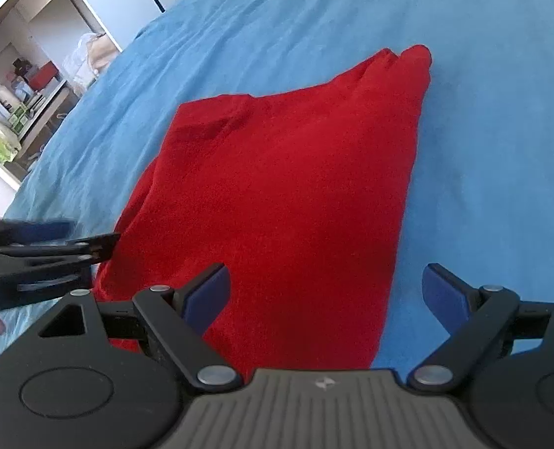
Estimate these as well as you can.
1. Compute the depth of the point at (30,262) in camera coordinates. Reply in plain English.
The distance from the camera to the point at (30,262) comes out to 0.188 metres.
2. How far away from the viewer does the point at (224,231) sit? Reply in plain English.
Relative to the camera, the point at (224,231) sits at a depth of 0.189 metres.
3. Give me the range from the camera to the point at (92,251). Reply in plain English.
The point at (92,251) sits 0.213 metres from the camera.
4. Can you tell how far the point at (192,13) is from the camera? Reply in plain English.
From the lens, the point at (192,13) is about 0.552 metres away.
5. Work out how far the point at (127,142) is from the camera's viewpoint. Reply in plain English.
The distance from the camera to the point at (127,142) comes out to 0.374 metres.
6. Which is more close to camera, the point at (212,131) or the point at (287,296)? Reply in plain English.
Depth-wise, of the point at (212,131) and the point at (287,296), the nearer is the point at (287,296).
